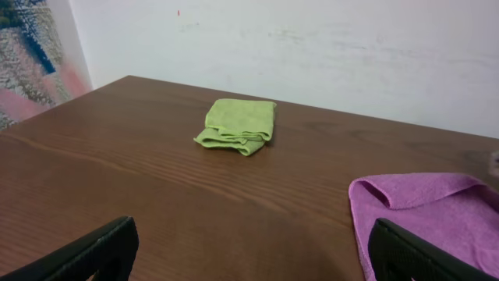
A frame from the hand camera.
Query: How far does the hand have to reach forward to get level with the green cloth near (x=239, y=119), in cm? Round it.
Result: 35 centimeters.
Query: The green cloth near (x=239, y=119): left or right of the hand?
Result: The answer is left.
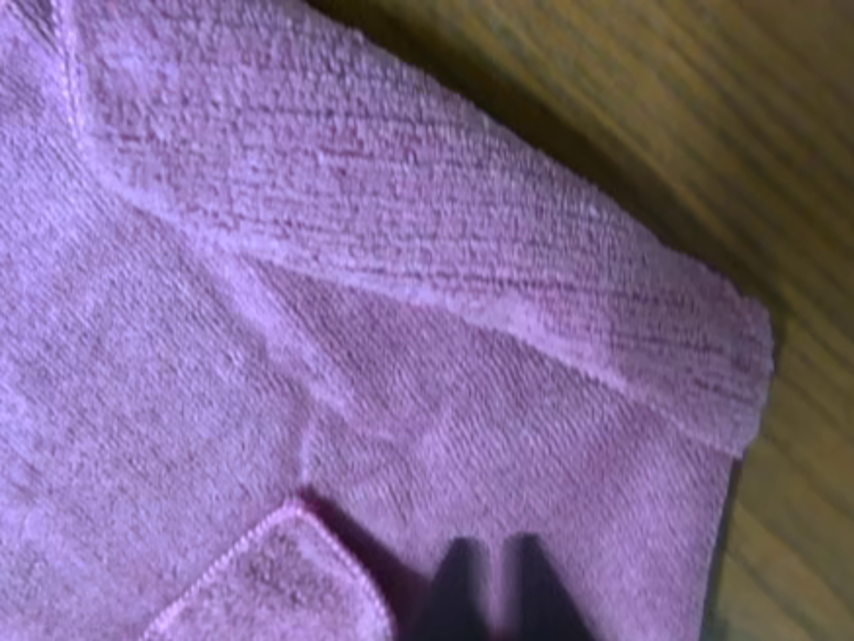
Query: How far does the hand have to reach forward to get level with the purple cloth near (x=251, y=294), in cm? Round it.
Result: 9 centimeters.
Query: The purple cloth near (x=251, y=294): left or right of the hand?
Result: The answer is left.
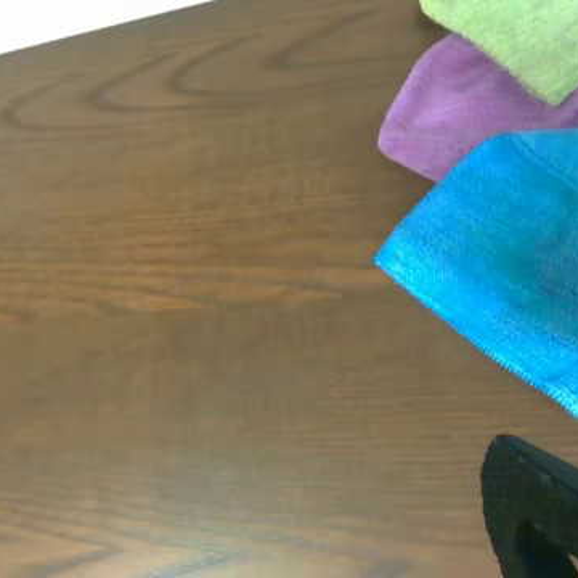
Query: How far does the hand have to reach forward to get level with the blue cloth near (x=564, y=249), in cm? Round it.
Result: 25 centimeters.
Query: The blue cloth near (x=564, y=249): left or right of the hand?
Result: The answer is right.
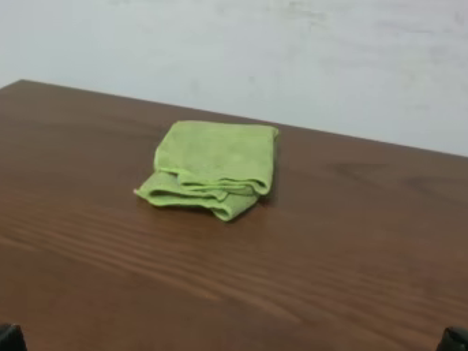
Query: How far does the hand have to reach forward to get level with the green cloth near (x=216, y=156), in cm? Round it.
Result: 35 centimeters.
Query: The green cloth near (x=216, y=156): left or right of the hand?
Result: The answer is left.
